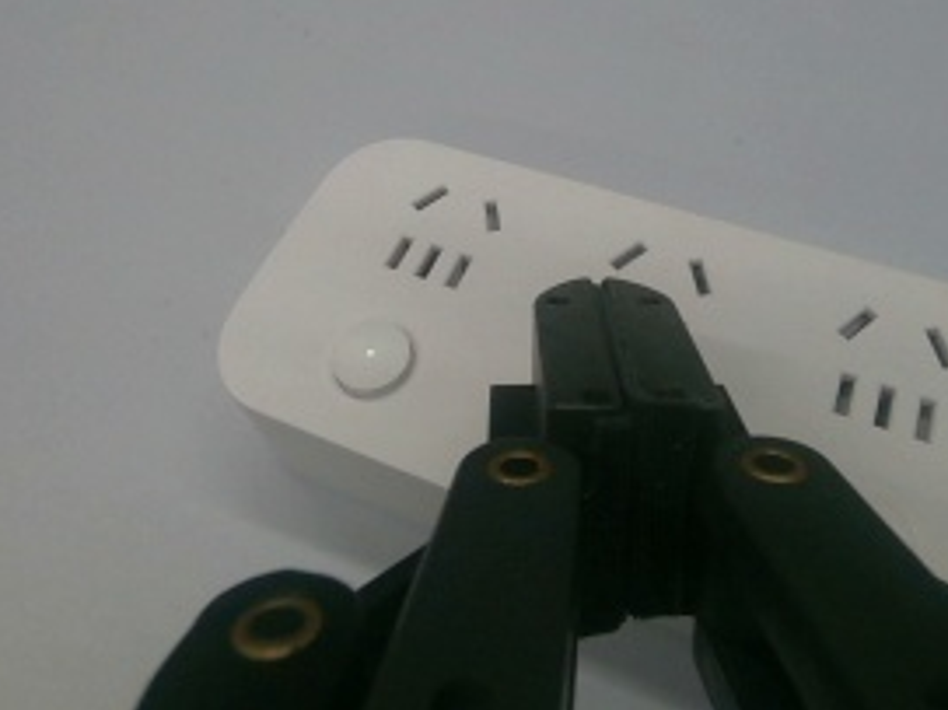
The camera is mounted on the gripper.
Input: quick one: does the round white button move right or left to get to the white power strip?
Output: right
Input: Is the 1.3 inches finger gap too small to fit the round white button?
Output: no
